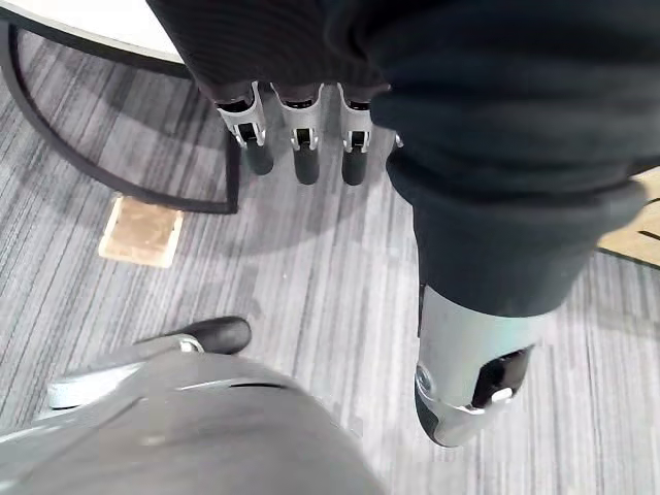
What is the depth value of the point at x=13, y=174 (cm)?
It's 44.9 cm away.

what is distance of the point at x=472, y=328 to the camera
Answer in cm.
Somewhere near 7.1 cm.

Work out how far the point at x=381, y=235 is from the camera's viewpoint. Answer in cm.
Maybe 58.3 cm.

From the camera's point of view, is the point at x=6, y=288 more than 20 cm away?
yes

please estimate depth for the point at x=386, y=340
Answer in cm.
54.6 cm from the camera.

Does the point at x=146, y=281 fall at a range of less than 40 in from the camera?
yes

